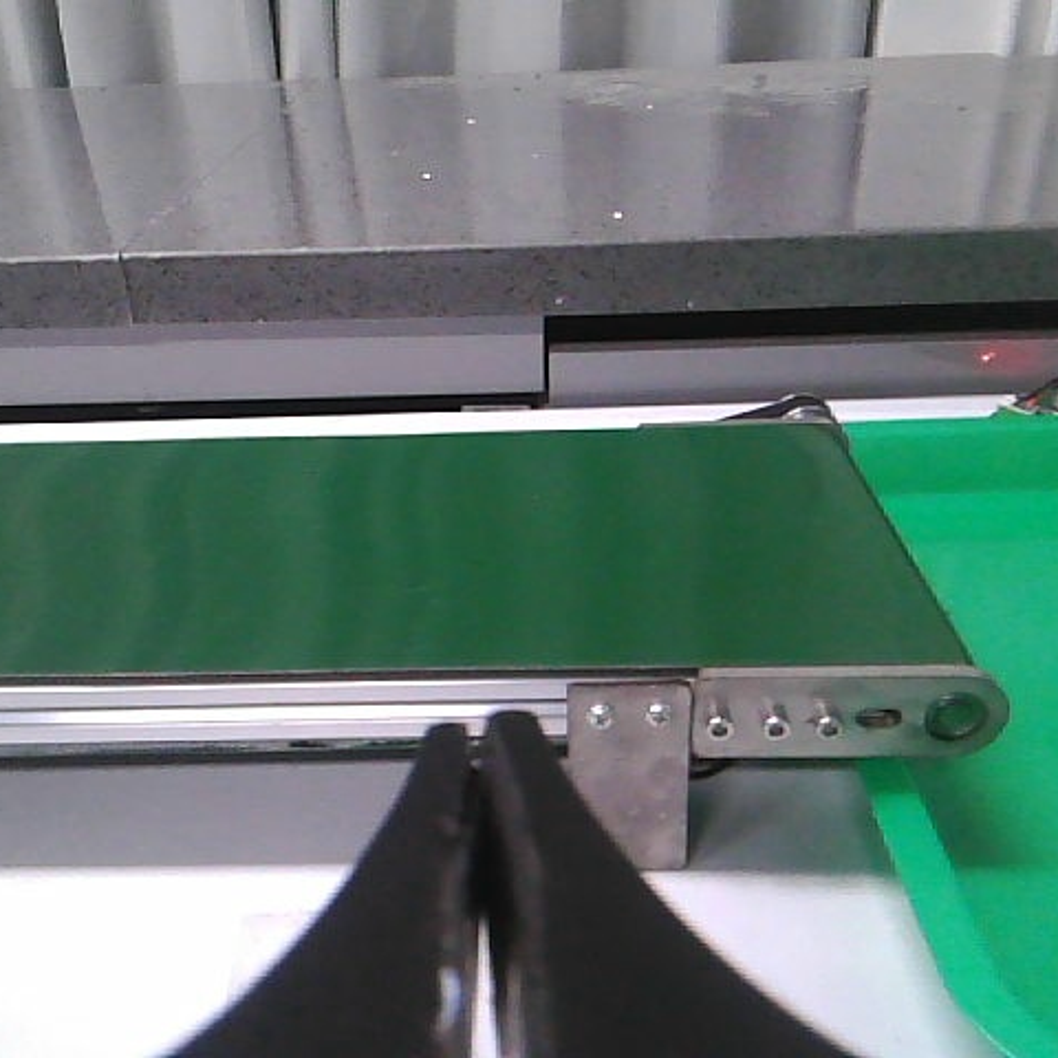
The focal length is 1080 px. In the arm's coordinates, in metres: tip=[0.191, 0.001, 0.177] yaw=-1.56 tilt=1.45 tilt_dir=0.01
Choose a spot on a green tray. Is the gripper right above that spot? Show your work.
Green tray: at (1052, 660)
Where the gripper would land: below the picture
Offset right in the picture ≈ 0.200 m
Offset up in the picture ≈ 0.234 m
Picture right, in the arm's axes = (cos(yaw), sin(yaw)) = (cos(-1.56), sin(-1.56)) = (0.011, -1.000)
Picture up, in the arm's axes = (-sin(yaw), cos(yaw)) = (1.000, 0.011)
Move = offset right · picture right + offset up · picture up = 0.200 · (0.011, -1.000) + 0.234 · (1.000, 0.011) = (0.236, -0.197) m
Goal = tip + move = (0.191, 0.001) + (0.236, -0.197) = (0.427, -0.196) m
Distance to move = √(0.236² + (-0.197)²) = 0.307 m
Lined up (within 0.02 m)? 0.307 ≥ 0.02, so no
